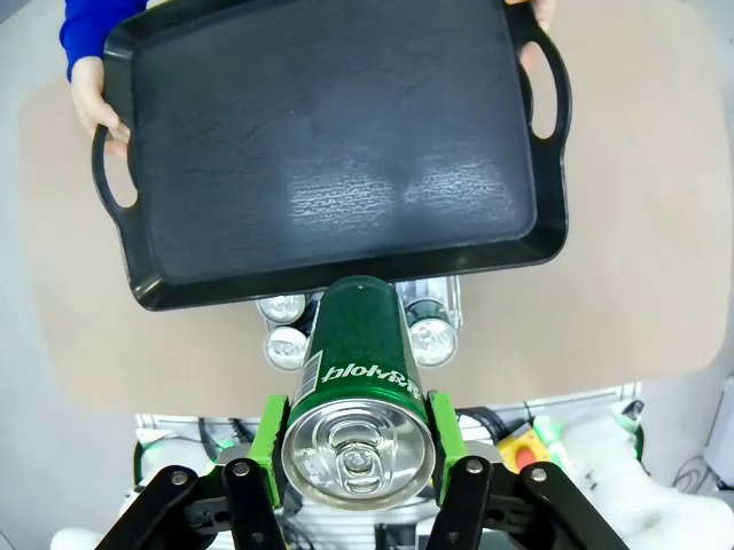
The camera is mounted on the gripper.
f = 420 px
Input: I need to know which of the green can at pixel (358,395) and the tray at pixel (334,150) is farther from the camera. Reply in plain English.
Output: Farther: the tray
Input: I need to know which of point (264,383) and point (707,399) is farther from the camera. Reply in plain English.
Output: Farther: point (707,399)
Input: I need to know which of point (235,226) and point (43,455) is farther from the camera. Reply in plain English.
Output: Farther: point (43,455)
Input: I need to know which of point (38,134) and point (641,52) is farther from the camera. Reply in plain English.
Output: Farther: point (38,134)
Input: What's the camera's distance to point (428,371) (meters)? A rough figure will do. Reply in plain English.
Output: I'd estimate 0.56 meters.
